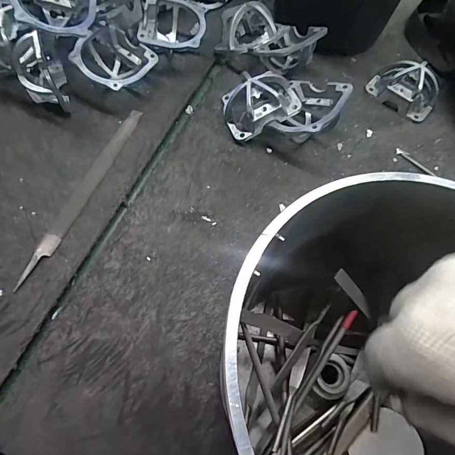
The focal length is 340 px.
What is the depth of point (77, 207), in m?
0.36
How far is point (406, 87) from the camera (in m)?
0.41
